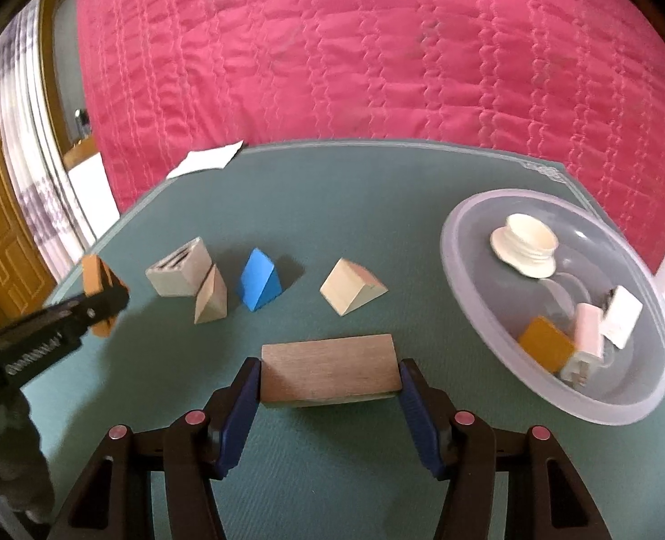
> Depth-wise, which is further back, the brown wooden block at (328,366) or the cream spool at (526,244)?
The cream spool.
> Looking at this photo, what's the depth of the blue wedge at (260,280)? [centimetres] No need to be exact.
19 cm.
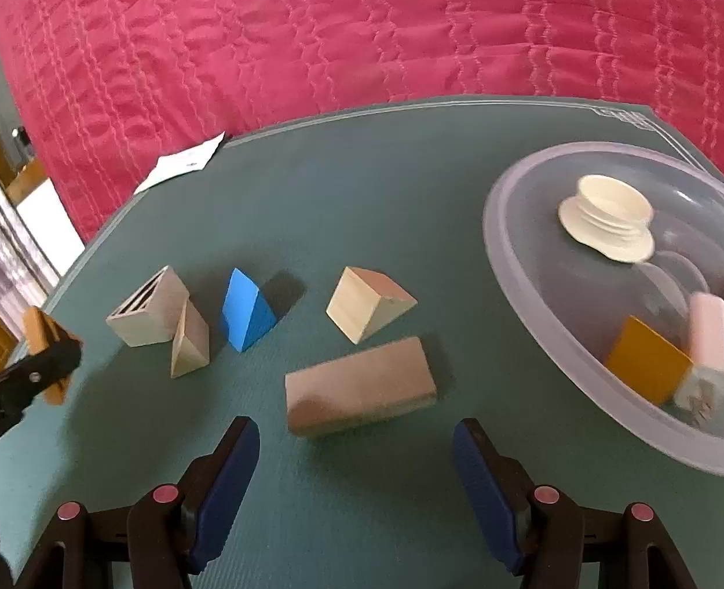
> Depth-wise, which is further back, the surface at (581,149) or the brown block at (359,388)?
The surface at (581,149).
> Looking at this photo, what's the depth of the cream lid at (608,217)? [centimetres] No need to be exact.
16 cm.
